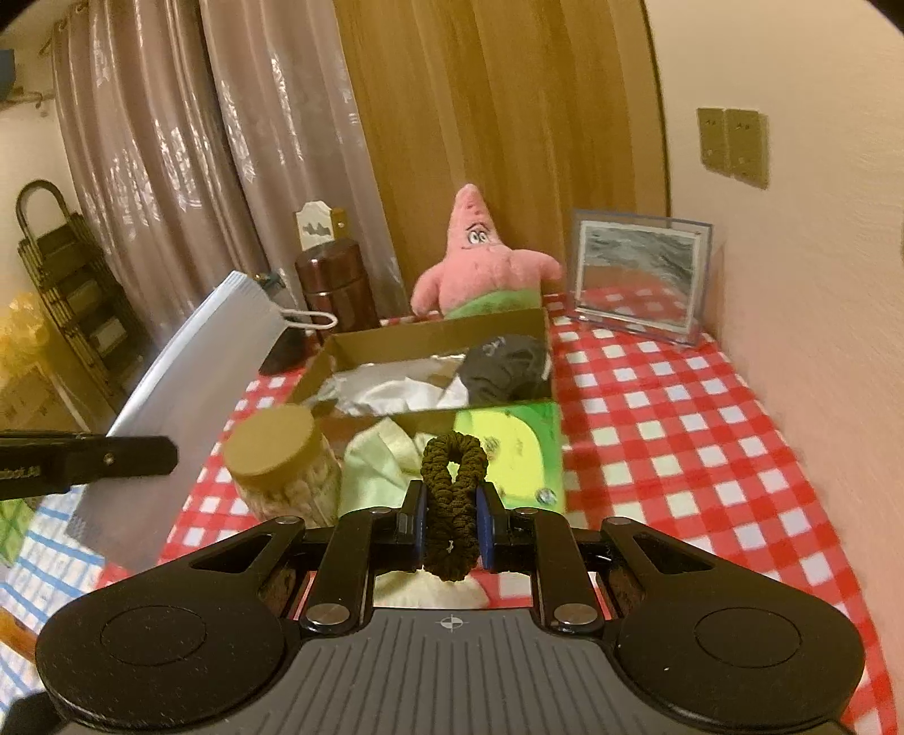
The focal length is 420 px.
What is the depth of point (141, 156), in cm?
127.9
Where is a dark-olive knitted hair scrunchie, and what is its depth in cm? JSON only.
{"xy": [450, 554], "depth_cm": 12.1}
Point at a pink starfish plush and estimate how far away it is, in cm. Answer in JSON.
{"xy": [478, 266], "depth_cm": 59.0}
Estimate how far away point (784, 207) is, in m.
0.304
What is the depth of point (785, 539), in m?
0.274
